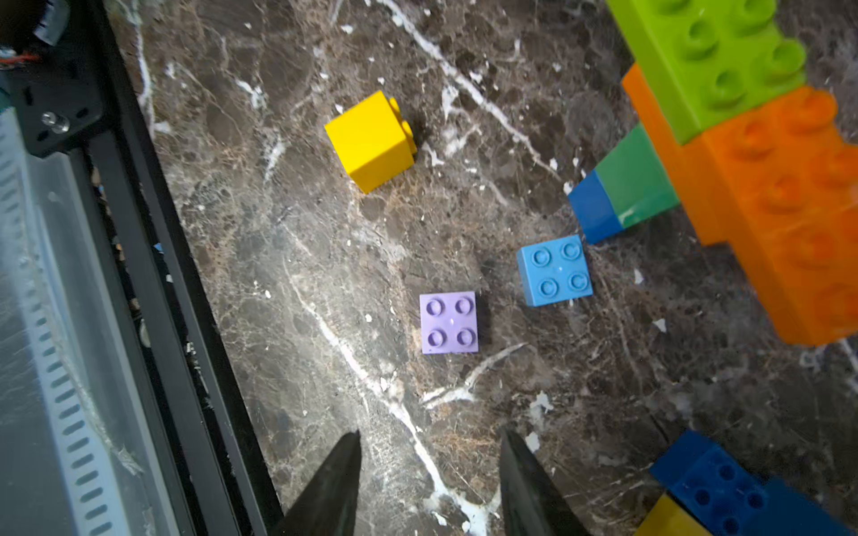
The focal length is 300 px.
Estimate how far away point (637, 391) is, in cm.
17.4
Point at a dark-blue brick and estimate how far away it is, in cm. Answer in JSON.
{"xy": [715, 487], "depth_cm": 14.8}
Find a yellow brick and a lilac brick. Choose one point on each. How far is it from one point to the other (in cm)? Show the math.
Yellow brick: at (371, 141), depth: about 17.1 cm
Lilac brick: at (449, 323), depth: about 17.0 cm
Offset across the image: about 10.6 cm
Depth offset = 17.1 - 17.0 = 0.1 cm
Total distance = sqrt(offset across the image^2 + depth offset^2) = sqrt(10.6^2 + 0.1^2) = 10.6 cm
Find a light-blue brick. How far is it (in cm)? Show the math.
Position in the image: (554, 270)
Opposite edges: (521, 278), (587, 264)
Apparent size = sqrt((587 - 521)^2 + (278 - 264)^2) = 67 px
Real size: about 3.5 cm
Depth = focal length * real size / apparent size = 300 * 3.5 / 67 = 15.7 cm
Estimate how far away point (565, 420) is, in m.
0.177
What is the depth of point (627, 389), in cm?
17.5
